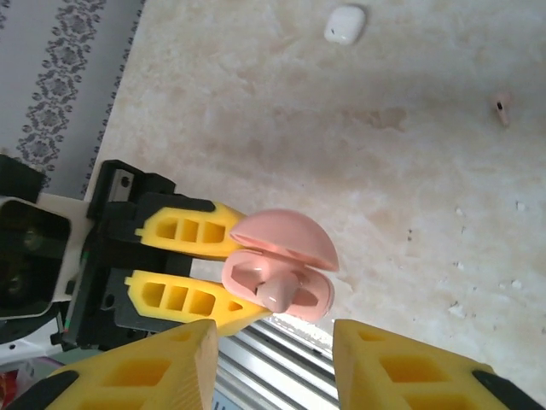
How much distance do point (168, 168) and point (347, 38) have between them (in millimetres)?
328

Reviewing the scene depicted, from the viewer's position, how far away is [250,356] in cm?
43.3

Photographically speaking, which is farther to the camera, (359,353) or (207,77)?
(207,77)

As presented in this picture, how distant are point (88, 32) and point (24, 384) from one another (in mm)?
672

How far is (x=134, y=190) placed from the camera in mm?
196

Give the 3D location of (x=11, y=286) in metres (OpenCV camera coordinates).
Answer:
(-0.117, 0.035, 0.148)

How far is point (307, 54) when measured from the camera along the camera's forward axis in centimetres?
44.5

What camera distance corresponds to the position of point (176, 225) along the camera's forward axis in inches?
6.46

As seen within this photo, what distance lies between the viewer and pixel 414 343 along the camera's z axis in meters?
0.074

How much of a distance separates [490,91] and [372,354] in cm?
36.6

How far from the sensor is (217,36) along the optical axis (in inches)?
20.88

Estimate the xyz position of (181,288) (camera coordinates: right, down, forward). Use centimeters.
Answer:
(-4.3, 3.7, 15.6)

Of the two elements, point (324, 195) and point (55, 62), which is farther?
point (55, 62)

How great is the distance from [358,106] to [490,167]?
0.158 metres

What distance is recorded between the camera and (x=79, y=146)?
677 millimetres

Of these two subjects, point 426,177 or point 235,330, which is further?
point 426,177

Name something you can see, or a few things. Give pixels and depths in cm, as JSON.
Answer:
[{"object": "case", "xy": [281, 278], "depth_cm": 13.4}]

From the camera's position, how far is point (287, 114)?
17.69 inches
